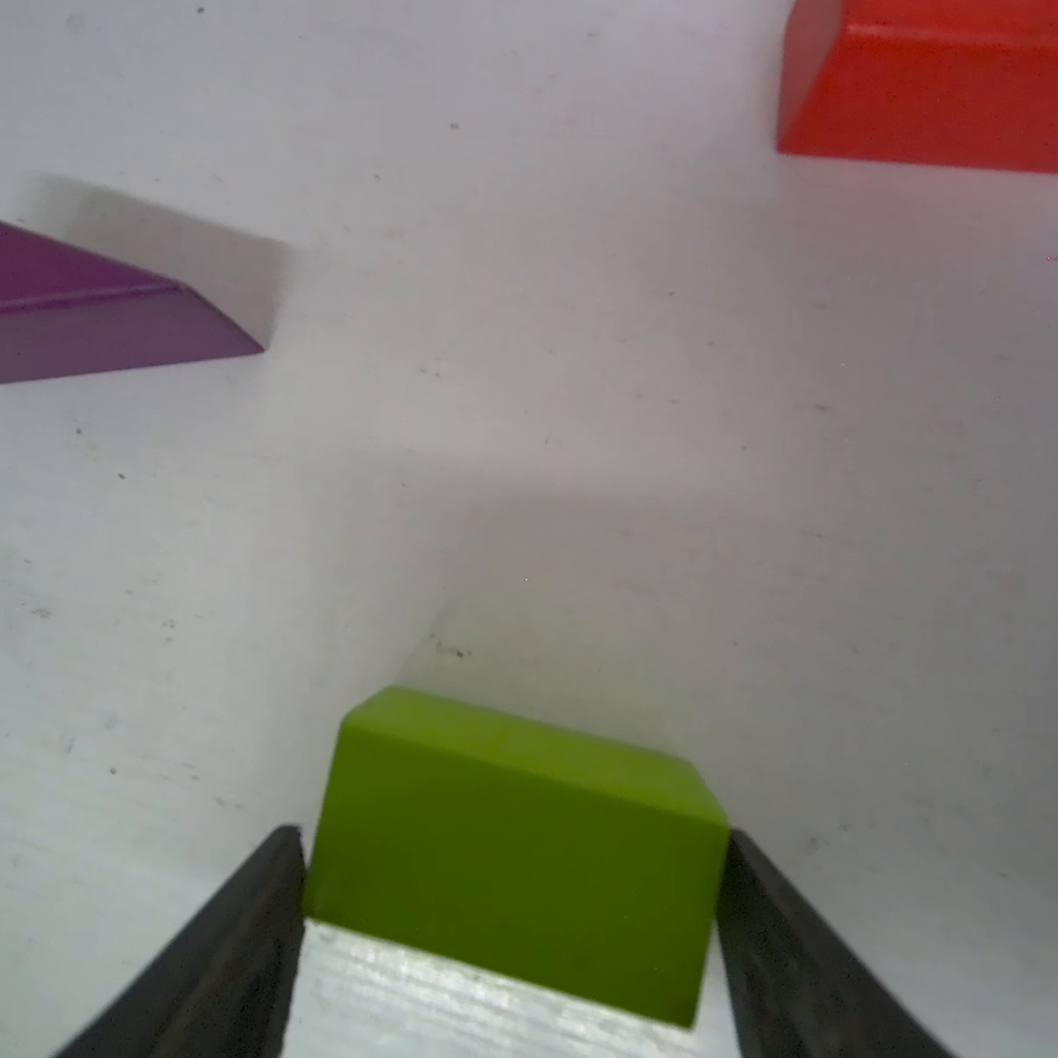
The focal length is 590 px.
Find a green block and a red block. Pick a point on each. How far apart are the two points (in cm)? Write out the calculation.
Green block: pixel (518, 846), depth ≈ 8.6 cm
Red block: pixel (942, 82), depth ≈ 10.1 cm
Offset in the image plane ≈ 13.5 cm
Depth offset = 10.1 − 8.6 = 1.5 cm
Distance = √(offset in the image plane² + depth offset²) = √(13.5² + 1.5²) = 13.6 cm
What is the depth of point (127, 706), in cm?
12.3
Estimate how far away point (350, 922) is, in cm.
8.7
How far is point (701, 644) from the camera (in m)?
0.117
